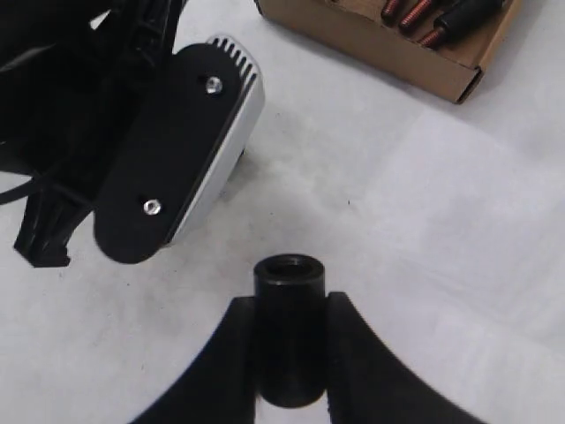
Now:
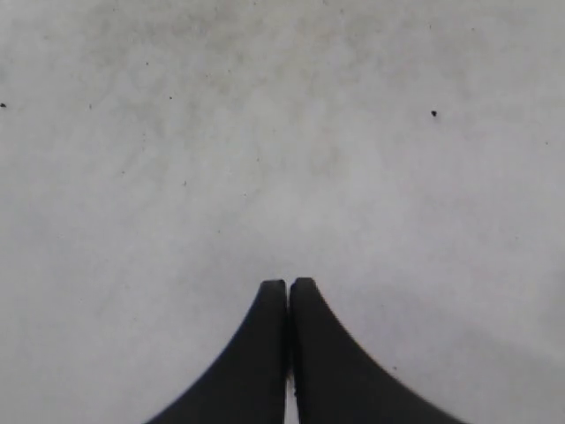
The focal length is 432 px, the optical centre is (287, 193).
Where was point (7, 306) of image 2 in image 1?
out of view
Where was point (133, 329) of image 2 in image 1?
out of view
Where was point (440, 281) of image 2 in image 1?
out of view
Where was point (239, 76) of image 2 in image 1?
[173, 258]
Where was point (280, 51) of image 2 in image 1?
[206, 241]
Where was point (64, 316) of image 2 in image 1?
out of view
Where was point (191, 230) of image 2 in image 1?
[138, 392]
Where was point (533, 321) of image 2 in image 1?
out of view
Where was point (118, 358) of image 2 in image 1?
out of view
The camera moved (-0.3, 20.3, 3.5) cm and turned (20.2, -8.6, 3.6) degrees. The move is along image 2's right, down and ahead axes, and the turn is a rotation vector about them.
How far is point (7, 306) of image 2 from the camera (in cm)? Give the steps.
In image 1: out of view, so can't triangulate
Depth by eye ~ 19.8 cm
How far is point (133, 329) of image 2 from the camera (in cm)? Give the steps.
In image 1: out of view, so can't triangulate
Depth by eye ~ 17.6 cm
